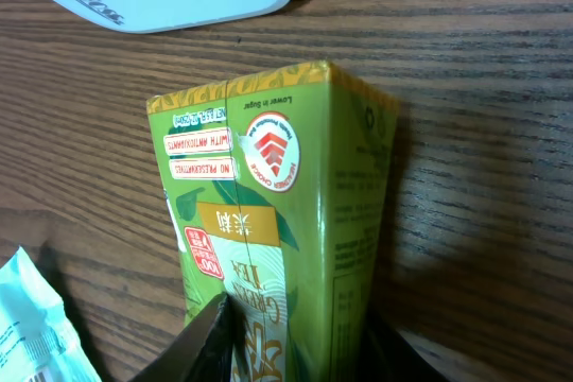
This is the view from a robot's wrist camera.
The glossy green tea packet located at 15,335: how far in front of the fingers, along the direction the hand points? Use centimeters.
=> 3.9
Which way should I jog the tool to line it up with the glossy green tea packet located at 15,335, left or right?
=> left
How far left or right should I steer the arm to line up with the green box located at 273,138? Use centimeters. Count right as positive.
=> -0.3
Should the arm shift up or down, in the image from its camera, to be aimed at the glossy green tea packet located at 15,335?
=> down
